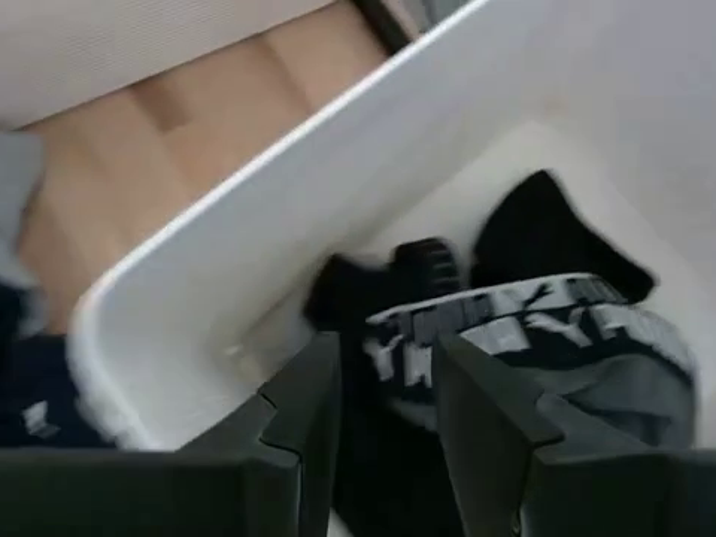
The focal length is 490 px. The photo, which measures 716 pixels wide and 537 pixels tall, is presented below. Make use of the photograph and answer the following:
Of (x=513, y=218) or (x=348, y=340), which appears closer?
(x=348, y=340)

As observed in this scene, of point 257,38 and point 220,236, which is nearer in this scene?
point 220,236

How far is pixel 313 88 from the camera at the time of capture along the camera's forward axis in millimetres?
428

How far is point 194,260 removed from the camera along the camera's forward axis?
0.163 metres

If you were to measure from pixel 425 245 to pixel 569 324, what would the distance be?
0.310ft

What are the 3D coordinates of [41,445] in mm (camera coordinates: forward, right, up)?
(230, -157, -88)

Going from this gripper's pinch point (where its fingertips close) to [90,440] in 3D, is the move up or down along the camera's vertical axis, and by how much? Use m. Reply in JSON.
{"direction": "down", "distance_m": 0.070}

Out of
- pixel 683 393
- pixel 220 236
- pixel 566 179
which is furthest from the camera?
pixel 566 179

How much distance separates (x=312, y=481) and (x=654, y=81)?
1.213 ft

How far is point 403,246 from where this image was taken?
0.312 metres

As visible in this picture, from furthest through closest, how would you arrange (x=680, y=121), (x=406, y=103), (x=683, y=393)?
1. (x=680, y=121)
2. (x=683, y=393)
3. (x=406, y=103)

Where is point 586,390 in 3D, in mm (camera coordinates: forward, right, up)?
(263, 122, -65)

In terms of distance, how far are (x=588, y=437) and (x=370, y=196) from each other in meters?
0.213

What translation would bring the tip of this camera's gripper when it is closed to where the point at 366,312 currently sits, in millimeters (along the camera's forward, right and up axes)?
(180, -1, -7)

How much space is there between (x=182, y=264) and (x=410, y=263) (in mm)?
168

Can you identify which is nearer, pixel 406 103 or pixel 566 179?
pixel 406 103

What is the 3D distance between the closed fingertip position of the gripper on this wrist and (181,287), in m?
0.095

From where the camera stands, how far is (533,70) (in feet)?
1.016

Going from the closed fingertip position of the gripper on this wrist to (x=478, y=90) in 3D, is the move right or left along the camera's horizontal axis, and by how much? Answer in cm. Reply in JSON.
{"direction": "right", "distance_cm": 5.5}

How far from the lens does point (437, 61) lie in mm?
182

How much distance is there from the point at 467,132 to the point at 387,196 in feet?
0.227

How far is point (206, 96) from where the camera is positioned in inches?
15.73

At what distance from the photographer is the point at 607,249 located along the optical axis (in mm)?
384

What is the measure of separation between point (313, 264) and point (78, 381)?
0.477ft

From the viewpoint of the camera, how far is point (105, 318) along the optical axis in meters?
0.138

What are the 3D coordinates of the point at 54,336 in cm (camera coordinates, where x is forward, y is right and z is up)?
(26.8, -17.4, -3.9)

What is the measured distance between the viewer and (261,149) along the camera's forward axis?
39.8 cm
